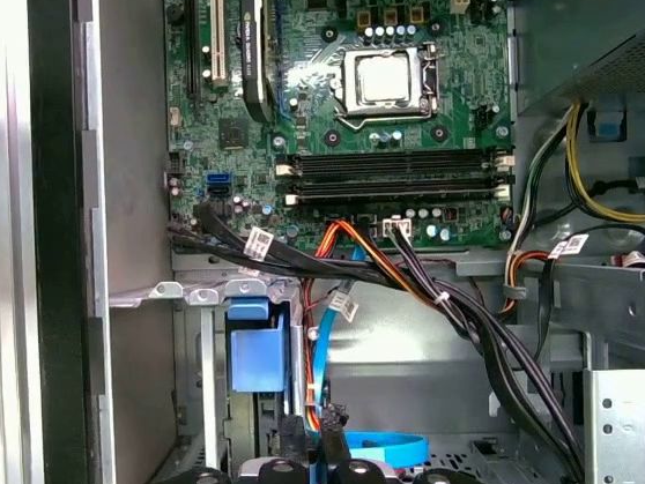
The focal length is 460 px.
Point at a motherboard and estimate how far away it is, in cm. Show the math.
Location: (332, 97)
Edges: (169, 112), (511, 112)
Size in the image = 511 - 169 = 342 px
True size ≈ 24.4 cm
Depth = focal length * true size / size in the image = 460 * 24.4 / 342 = 32.8 cm
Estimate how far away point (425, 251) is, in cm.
32.9
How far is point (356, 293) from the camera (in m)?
0.346
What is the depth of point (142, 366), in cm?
28.3
